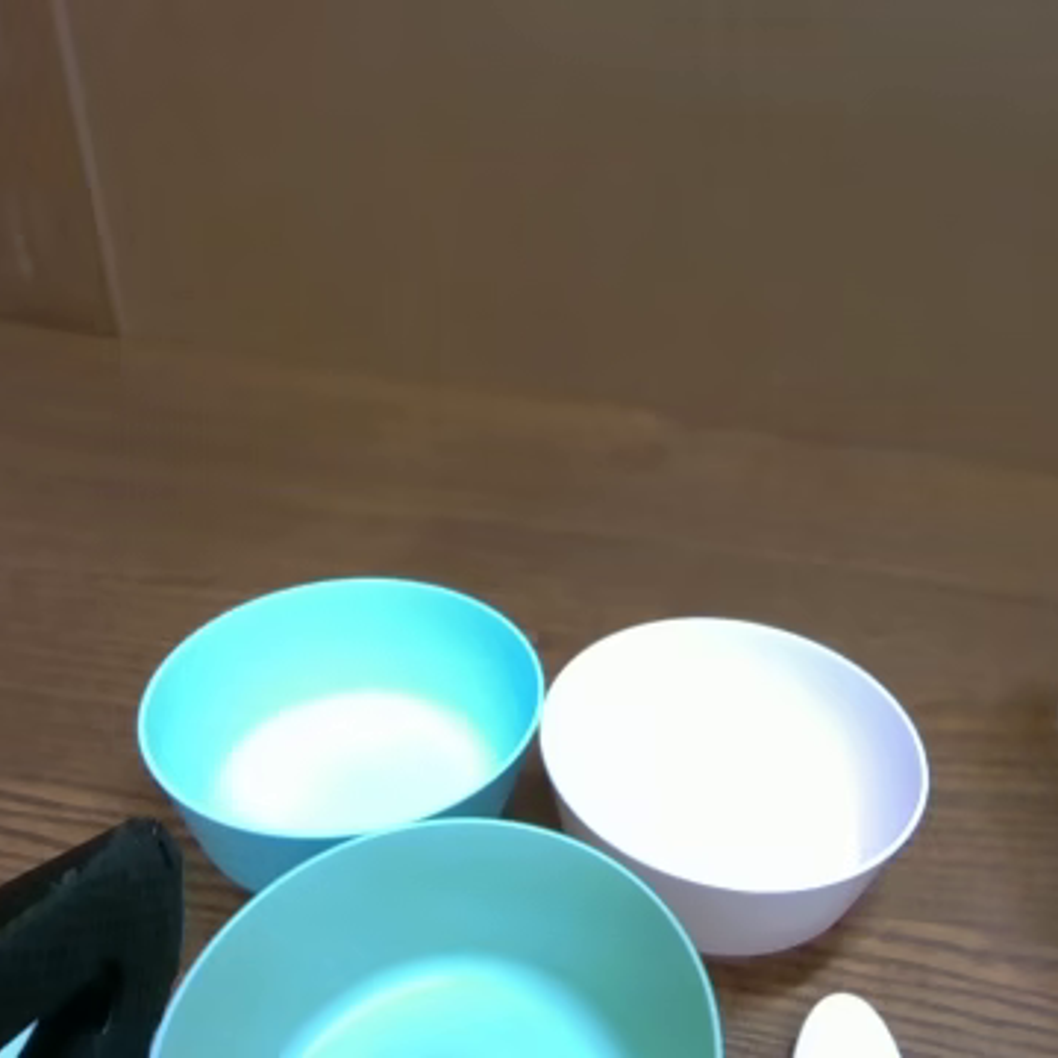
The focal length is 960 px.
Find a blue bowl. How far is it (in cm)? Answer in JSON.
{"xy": [462, 938], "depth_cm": 25.8}
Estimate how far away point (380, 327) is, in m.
0.615
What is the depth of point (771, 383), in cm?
60.3
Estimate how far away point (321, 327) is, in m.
0.620
